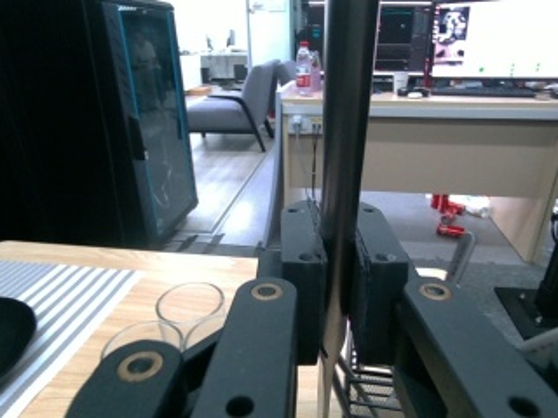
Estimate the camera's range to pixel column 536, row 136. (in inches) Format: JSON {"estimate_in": 59.8}
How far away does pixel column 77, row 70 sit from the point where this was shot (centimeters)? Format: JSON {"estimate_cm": 135.3}
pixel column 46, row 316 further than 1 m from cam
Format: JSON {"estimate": false}
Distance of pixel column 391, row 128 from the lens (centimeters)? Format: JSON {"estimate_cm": 159.7}
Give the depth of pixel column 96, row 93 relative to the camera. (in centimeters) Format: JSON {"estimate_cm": 138.1}
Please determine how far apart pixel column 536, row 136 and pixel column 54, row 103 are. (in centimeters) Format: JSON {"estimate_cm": 189.3}
